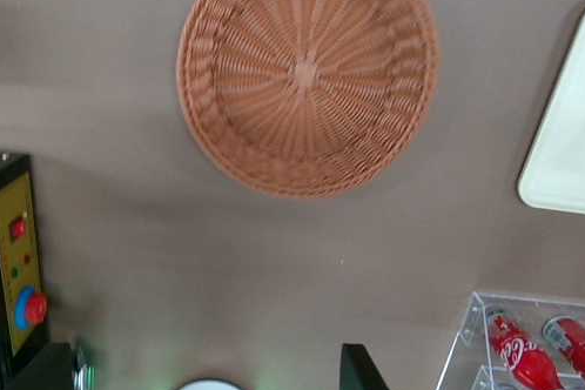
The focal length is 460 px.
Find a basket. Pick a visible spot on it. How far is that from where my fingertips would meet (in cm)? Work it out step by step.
Where the fingertips would meet: pixel (210, 350), depth ≈ 16.3 cm
Basket: pixel (307, 69), depth ≈ 55.0 cm
Forward = object depth - fingertip depth = 55.0 - 16.3 = 38.7 cm
Right of the fingertips ≈ 8.8 cm
Down from the fingertips ≈ -21.5 cm
Straight-line distance = √(forward² + right² + down²) = √(38.7² + 8.8² + (-21.5)²) = 45.1 cm
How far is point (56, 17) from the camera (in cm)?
54.8
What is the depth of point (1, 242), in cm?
55.0
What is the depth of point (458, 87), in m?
0.568
